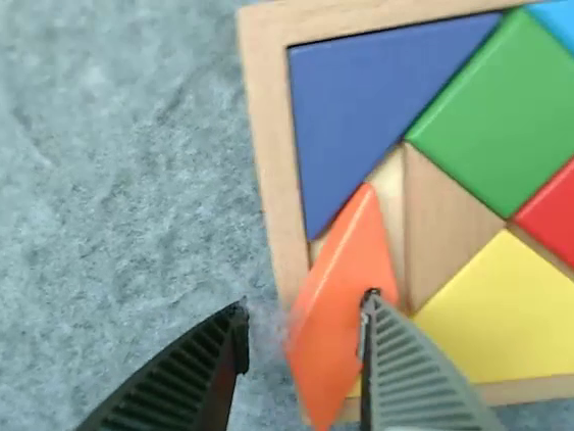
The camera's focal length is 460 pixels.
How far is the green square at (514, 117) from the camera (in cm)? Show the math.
Actual span: about 3.3 cm
Opposite edges: (461, 71), (566, 162)
Span in the image = sqrt((566 - 461)^2 + (162 - 71)^2) = 139 px
Distance from the camera = focal length * actual span / span in the image = 460 * 3.3 / 139 = 10.9 cm
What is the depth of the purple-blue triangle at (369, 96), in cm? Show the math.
Actual span: about 3.0 cm
Opposite edges: (308, 44), (407, 128)
Span in the image = sqrt((407 - 308)^2 + (128 - 44)^2) = 130 px
Distance from the camera = focal length * actual span / span in the image = 460 * 3.0 / 130 = 10.6 cm
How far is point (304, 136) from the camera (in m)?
0.11
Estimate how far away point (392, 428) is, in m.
0.08
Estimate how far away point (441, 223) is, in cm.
11.9
